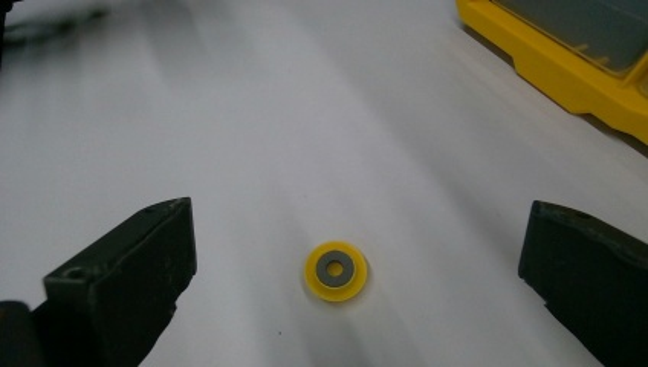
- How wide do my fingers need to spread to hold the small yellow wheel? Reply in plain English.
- It's about 2.9 cm across.
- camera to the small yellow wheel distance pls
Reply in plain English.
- 16.3 cm.
